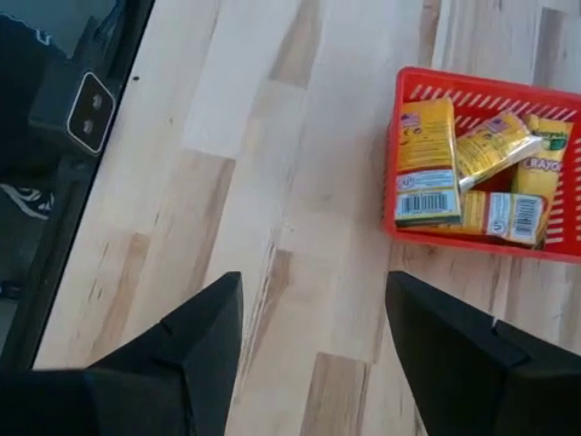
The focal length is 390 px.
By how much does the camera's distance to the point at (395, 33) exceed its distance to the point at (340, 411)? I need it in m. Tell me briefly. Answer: The point at (395, 33) is 0.053m farther back.
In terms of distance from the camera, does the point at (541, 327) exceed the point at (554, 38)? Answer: No
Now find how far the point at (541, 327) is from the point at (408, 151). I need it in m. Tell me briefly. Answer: My estimate is 0.170m.
